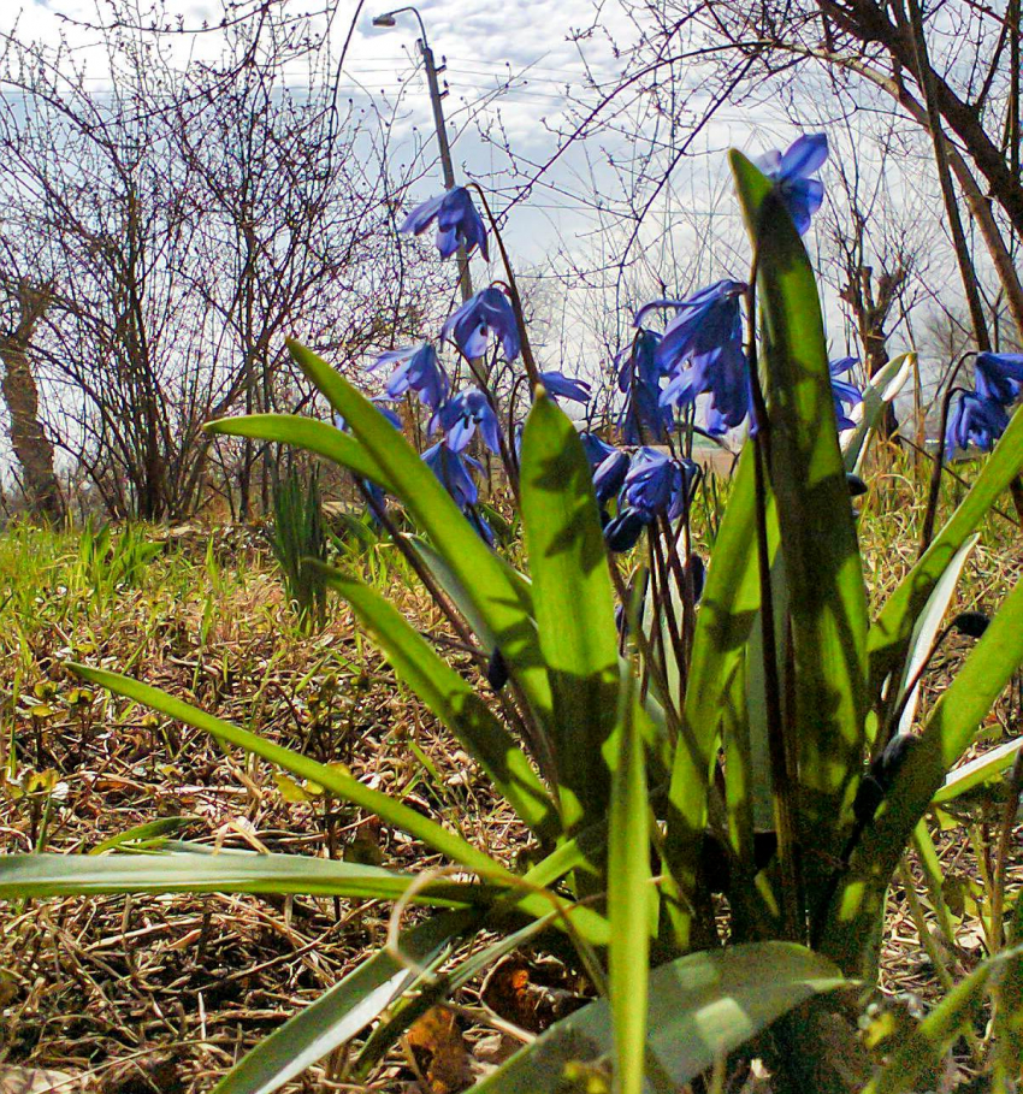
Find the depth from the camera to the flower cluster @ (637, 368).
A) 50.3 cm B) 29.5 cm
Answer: B
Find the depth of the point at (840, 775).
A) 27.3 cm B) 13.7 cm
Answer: A
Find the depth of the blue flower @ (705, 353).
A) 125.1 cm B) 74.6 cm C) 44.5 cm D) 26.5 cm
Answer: D
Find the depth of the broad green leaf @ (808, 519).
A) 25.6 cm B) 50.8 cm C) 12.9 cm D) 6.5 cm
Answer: A
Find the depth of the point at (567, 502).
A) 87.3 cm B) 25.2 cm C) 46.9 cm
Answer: B
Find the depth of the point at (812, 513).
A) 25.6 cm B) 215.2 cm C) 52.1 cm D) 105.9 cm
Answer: A
